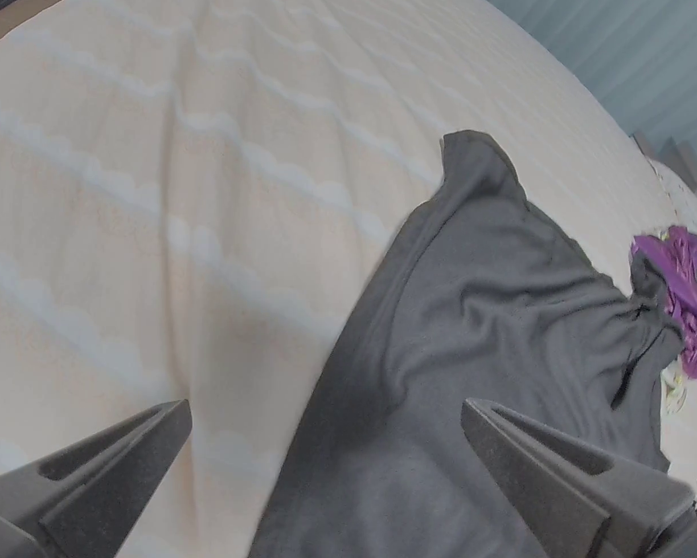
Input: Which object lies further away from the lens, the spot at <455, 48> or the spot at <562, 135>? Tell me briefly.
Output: the spot at <562, 135>
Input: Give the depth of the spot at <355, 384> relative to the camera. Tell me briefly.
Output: Its depth is about 15 centimetres.
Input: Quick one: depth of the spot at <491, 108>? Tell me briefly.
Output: About 33 centimetres.
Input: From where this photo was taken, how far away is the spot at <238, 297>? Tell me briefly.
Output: The depth is 14 centimetres.
